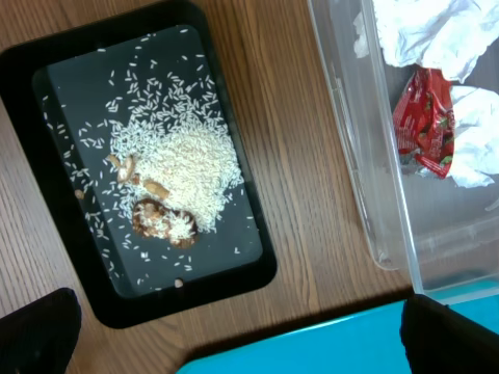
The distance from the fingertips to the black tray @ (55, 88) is 12.2 in.
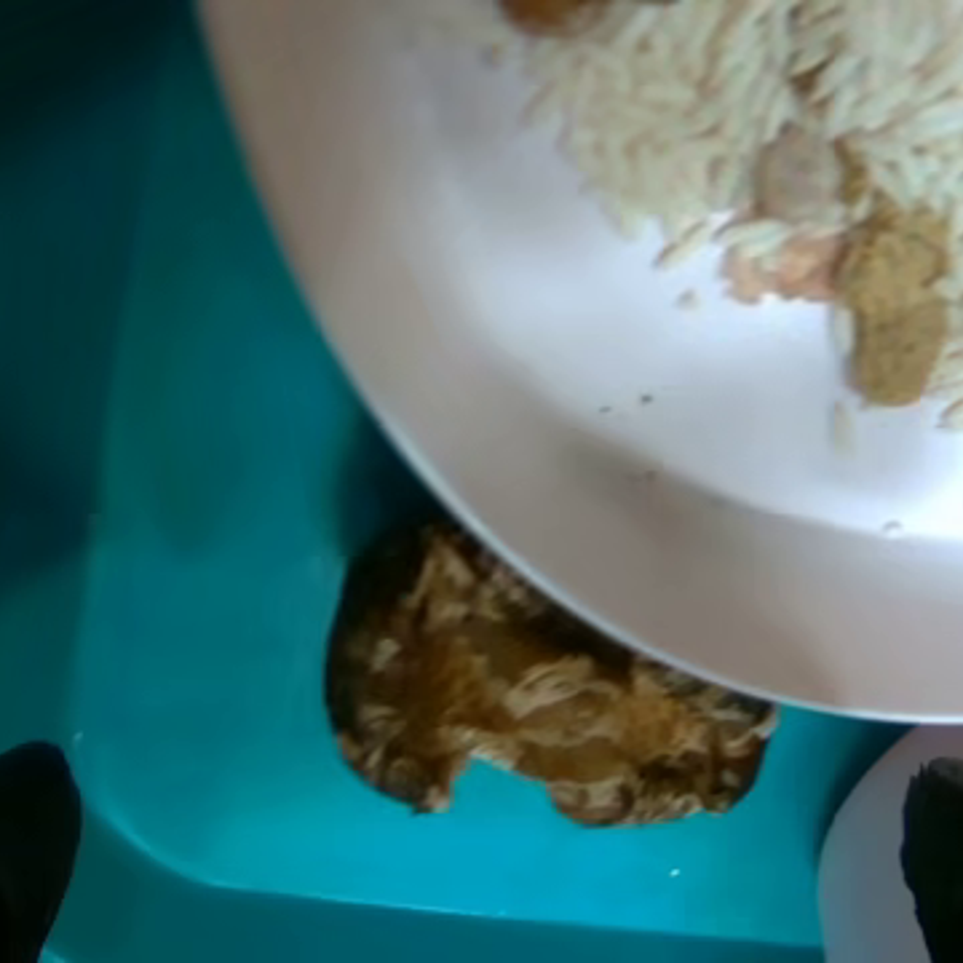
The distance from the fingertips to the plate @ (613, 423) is 1.7 in.
